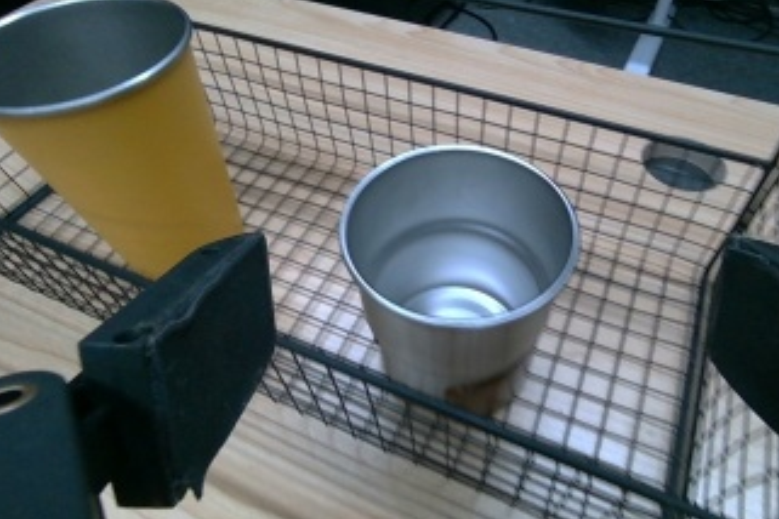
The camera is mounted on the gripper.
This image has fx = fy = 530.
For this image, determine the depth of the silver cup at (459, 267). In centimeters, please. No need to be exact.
23 centimeters

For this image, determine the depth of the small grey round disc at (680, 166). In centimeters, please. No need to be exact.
32 centimeters

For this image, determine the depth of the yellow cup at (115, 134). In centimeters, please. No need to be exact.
19 centimeters

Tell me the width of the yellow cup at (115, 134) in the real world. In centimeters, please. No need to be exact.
8 centimeters

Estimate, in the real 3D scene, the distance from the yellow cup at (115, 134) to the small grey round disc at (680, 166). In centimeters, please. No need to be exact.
29 centimeters

